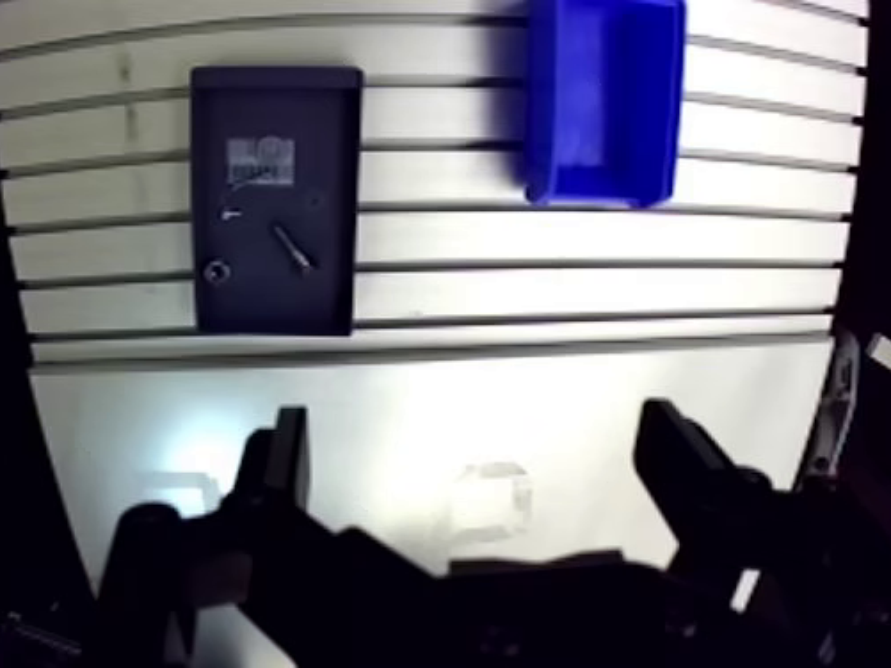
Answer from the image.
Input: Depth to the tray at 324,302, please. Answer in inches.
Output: Looks like 21.9 in.
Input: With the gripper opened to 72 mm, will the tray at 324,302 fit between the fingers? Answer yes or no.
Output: No.
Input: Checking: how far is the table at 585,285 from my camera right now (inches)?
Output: The depth is 22.3 in.
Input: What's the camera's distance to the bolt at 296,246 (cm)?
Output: It's about 53.1 cm away.
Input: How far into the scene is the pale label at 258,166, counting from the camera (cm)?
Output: I'd say 51.1 cm.
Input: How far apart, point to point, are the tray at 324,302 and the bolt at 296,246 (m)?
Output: The distance is about 0.055 m.
